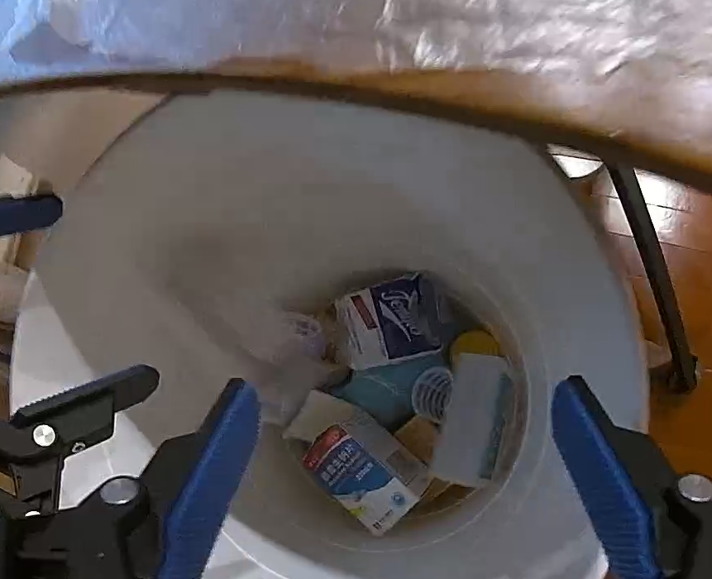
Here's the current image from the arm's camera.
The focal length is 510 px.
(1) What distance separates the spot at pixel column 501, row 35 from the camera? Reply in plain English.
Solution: Maybe 9.1 centimetres.
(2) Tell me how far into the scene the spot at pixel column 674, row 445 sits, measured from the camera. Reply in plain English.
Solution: Somewhere near 74.6 centimetres.
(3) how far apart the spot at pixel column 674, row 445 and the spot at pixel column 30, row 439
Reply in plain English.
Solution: 93.9 centimetres
